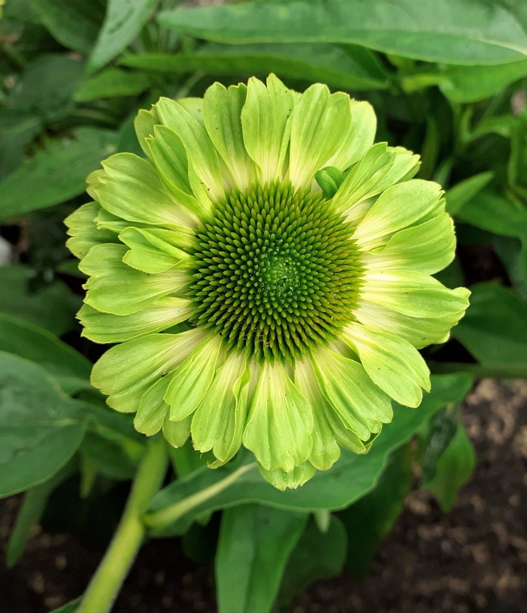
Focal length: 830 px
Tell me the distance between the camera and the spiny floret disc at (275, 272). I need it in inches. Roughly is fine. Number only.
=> 6
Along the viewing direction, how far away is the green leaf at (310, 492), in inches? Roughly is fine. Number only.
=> 8
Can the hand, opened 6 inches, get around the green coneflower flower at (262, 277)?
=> yes
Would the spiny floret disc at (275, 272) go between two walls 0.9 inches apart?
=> no
